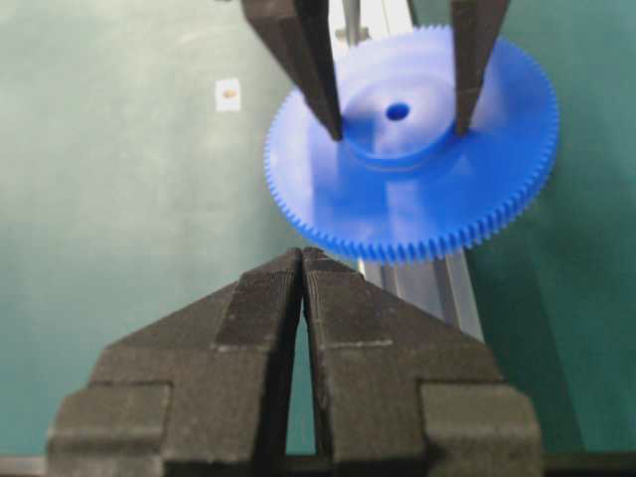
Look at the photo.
<question>I want to know how far pixel (348, 370) is from the camera.</question>
<answer>82 millimeters.</answer>
<question>For this image, determine the depth of pixel (238, 220).</question>
<answer>425 millimeters.</answer>
<question>How far does pixel (632, 91) lie from the point of view of this shot?</question>
<answer>447 millimeters.</answer>
